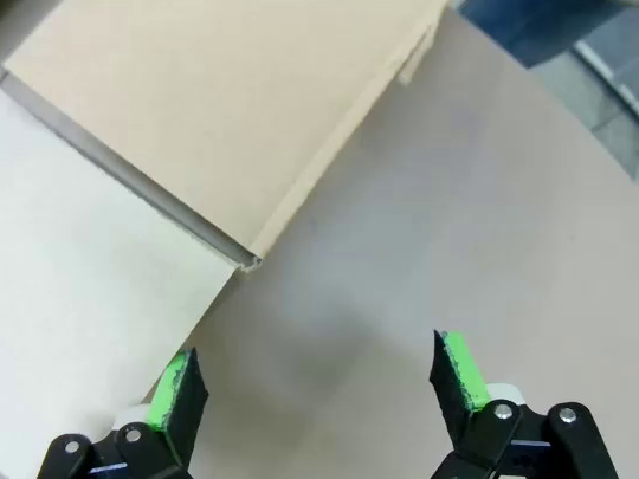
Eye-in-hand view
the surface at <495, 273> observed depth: 27 centimeters.
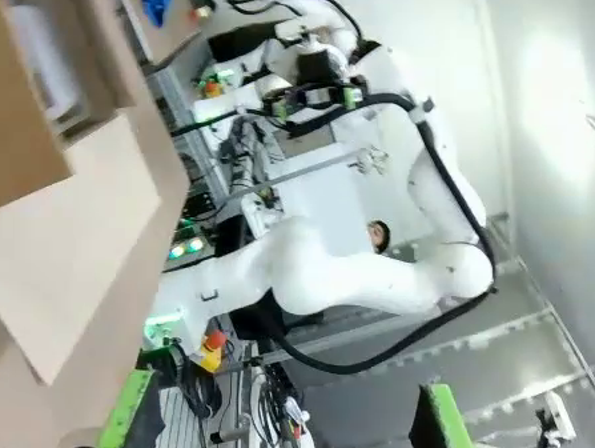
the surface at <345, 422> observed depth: 286 centimeters.
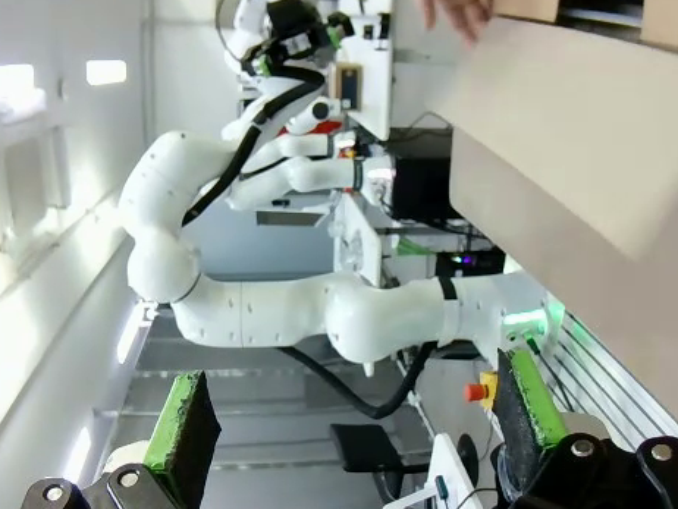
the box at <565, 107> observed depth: 41 centimeters.
